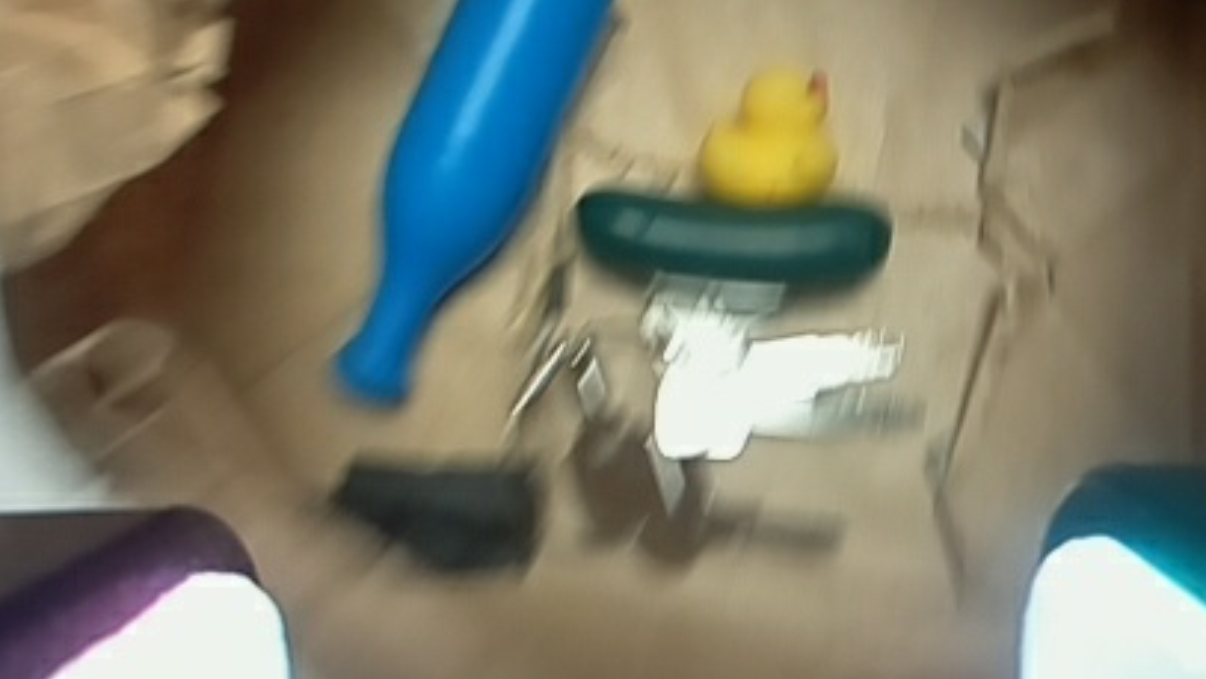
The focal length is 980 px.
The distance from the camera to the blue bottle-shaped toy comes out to 8 in.
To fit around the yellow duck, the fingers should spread 1 in.
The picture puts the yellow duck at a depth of 9 in.
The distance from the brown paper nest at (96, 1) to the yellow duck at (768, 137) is 5 in.
